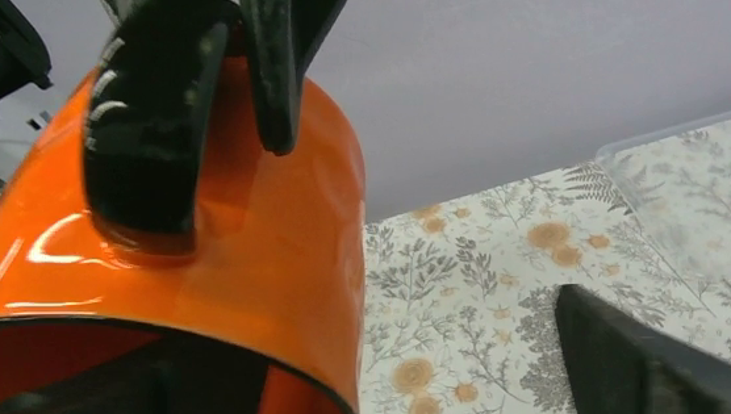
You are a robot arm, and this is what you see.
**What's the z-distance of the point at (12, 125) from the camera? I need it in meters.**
approx. 0.391 meters

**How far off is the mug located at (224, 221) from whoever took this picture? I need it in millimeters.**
approx. 103 millimeters

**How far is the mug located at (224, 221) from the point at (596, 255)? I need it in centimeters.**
approx. 53.1 centimeters

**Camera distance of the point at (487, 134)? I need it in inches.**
approx. 28.6 inches

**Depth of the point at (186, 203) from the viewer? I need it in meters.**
approx. 0.088 meters

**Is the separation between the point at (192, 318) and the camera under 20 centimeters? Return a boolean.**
true

